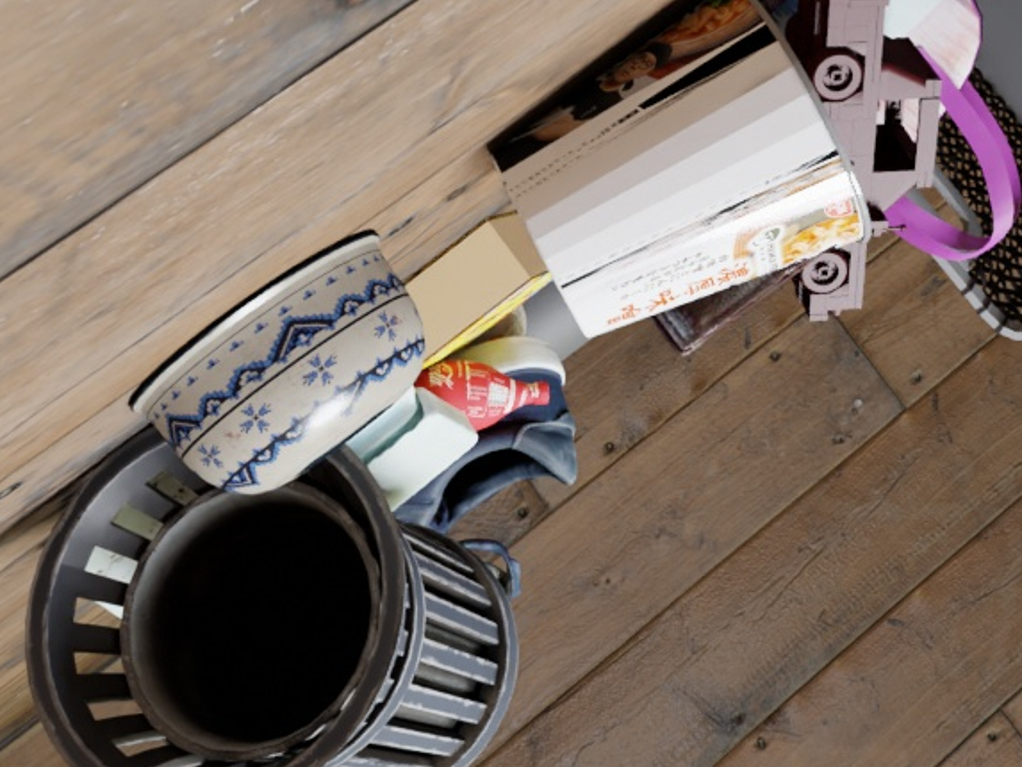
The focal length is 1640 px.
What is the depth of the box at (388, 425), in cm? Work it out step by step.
Edge pixels: (85, 567), (478, 437)
Physical span ≈ 21.8 cm
Span in pixels = √((478 - 85)² + (567 - 437)²) = 414 px
Distance from the camera = focal length × physical span / span in pixels = 1640 × 21.8 / 414 = 86.4 cm
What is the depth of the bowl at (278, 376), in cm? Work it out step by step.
Edge pixels: (176, 455), (405, 285)
Physical span ≈ 11.2 cm
Span in pixels = √((405 - 176)² + (455 - 285)²) = 285 px
Distance from the camera = focal length × physical span / span in pixels = 1640 × 11.2 / 285 = 64.4 cm
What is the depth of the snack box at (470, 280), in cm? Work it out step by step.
Edge pixels: (423, 364), (548, 273)
Physical span ≈ 8.8 cm
Span in pixels = √((548 - 423)² + (364 - 273)²) = 155 px
Distance from the camera = focal length × physical span / span in pixels = 1640 × 8.8 / 155 = 93.1 cm
